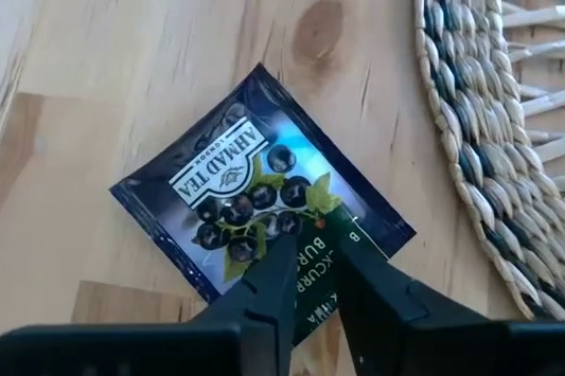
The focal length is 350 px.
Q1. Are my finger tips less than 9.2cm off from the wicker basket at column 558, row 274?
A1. yes

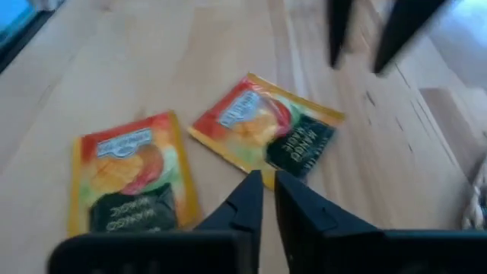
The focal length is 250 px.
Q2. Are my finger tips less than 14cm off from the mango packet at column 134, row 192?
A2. yes

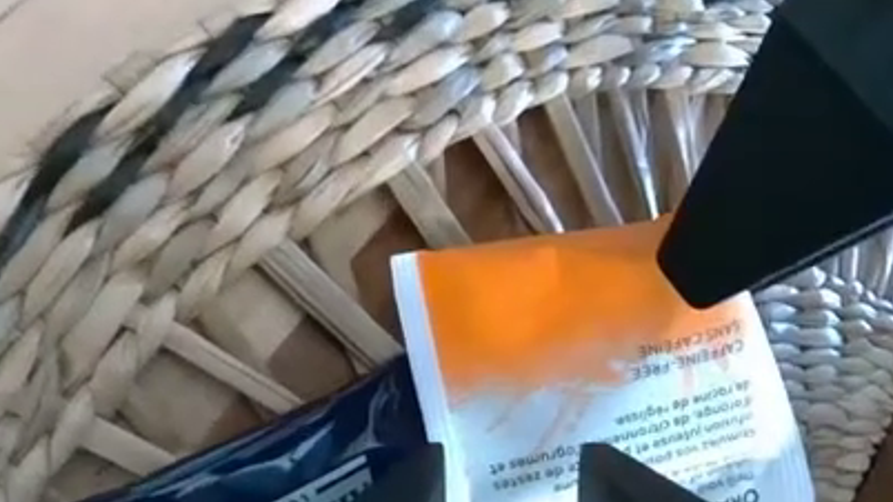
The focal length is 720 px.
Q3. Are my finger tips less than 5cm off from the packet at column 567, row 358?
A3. yes

